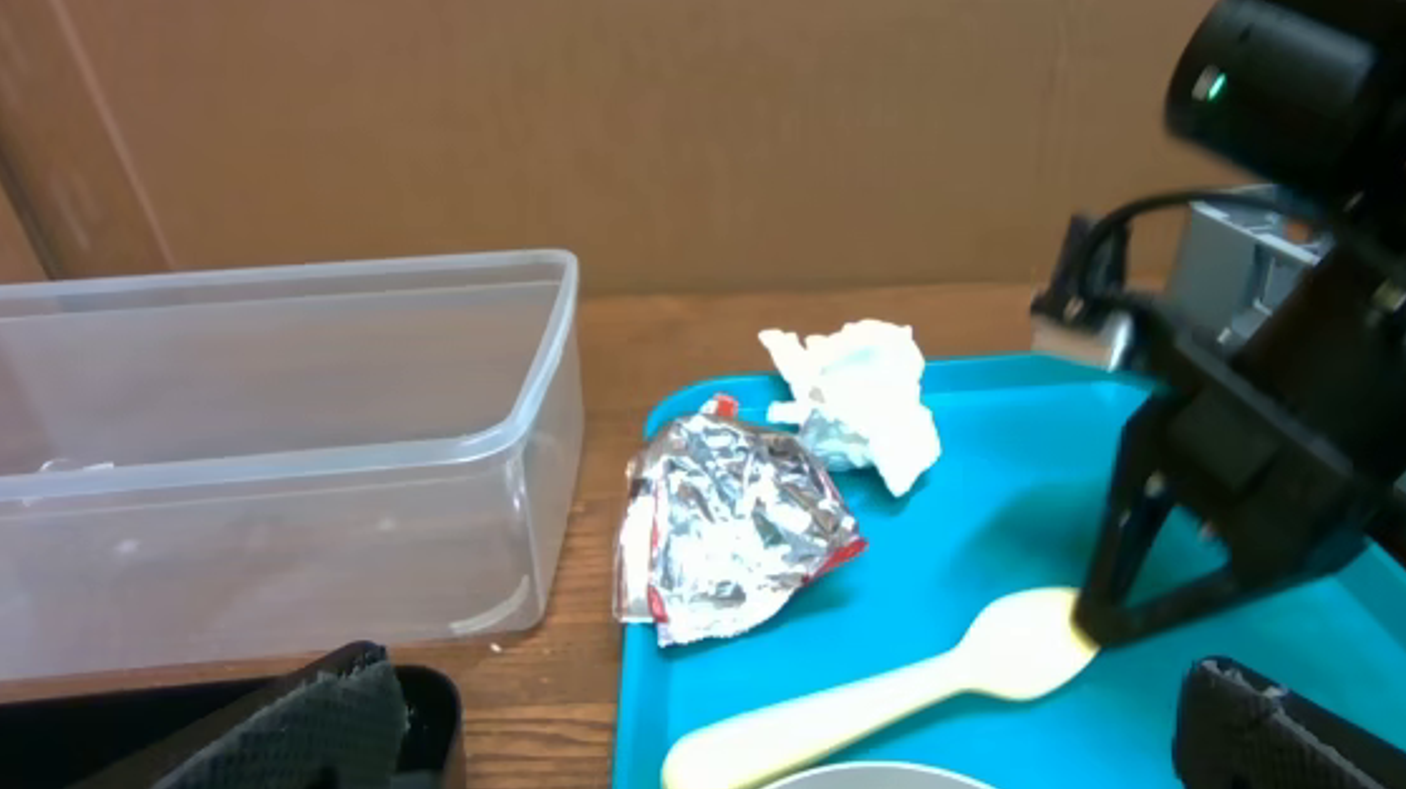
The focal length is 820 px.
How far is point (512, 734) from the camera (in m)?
0.286
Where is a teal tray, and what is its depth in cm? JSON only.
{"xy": [986, 533], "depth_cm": 36.8}
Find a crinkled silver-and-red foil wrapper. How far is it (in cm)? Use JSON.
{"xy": [742, 523], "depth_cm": 32.1}
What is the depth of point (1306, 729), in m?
0.074
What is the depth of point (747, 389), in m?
0.461
